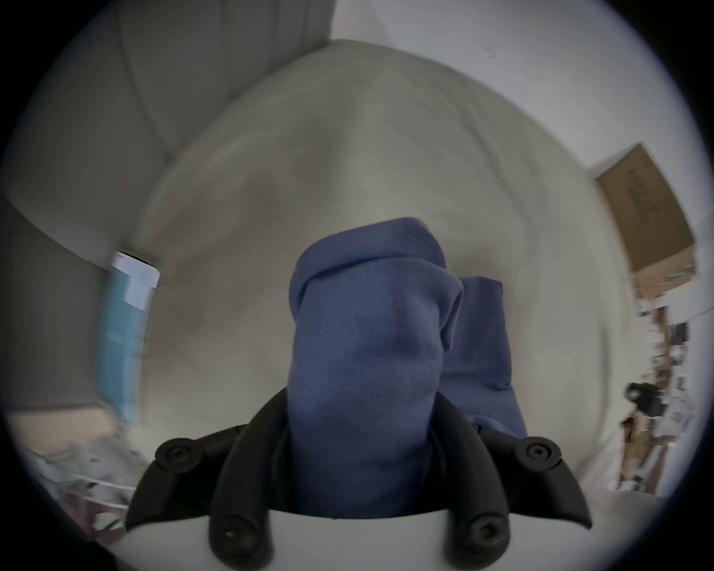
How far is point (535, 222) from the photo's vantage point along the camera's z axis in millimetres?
231

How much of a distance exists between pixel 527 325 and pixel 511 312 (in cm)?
3.1

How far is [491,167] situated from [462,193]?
0.354 feet

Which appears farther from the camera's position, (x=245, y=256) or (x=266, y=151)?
(x=266, y=151)

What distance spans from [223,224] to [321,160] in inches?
4.85

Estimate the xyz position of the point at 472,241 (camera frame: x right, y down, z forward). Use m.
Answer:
(0.122, -0.048, 0.201)

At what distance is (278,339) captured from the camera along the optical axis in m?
0.156

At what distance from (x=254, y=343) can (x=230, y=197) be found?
0.490 feet

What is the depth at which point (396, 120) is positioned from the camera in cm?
24.6

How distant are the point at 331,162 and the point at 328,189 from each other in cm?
4.1

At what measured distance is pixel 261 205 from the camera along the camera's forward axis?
0.600 ft

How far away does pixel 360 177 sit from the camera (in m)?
0.204

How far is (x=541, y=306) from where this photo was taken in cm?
19.3

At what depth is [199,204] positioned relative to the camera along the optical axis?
0.579ft

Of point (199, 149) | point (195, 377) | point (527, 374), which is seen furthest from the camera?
point (199, 149)

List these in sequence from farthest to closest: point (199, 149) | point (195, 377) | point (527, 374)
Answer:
point (199, 149) > point (527, 374) > point (195, 377)

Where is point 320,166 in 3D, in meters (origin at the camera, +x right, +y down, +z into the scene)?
(-0.040, -0.129, 0.202)

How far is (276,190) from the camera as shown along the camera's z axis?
7.43 inches

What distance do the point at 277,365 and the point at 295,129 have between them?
27.4 centimetres

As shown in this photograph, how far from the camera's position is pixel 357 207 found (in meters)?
0.193

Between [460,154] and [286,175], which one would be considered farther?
[460,154]

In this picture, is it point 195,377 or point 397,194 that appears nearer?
point 195,377

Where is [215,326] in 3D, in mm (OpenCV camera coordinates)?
(-121, 34, 152)
